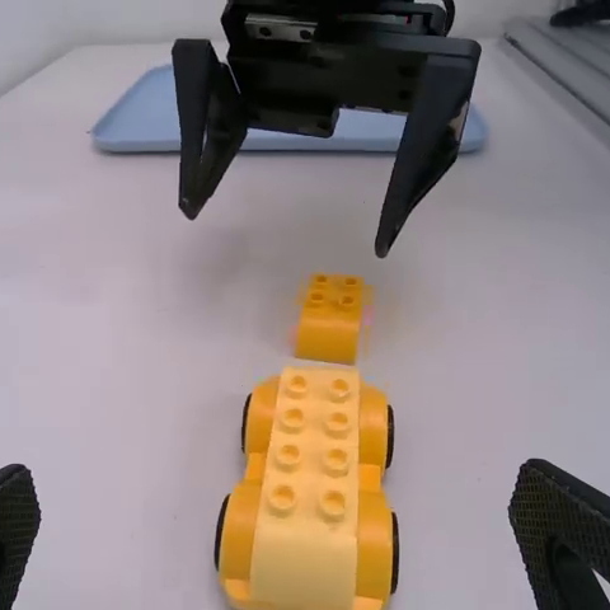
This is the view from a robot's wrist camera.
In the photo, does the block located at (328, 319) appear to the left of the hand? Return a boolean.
False
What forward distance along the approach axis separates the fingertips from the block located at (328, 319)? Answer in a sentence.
To be level with the block located at (328, 319), the gripper must still advance 15.6 cm.
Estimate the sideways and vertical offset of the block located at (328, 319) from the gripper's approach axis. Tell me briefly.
You'd move 2.7 cm right and 4.4 cm down.
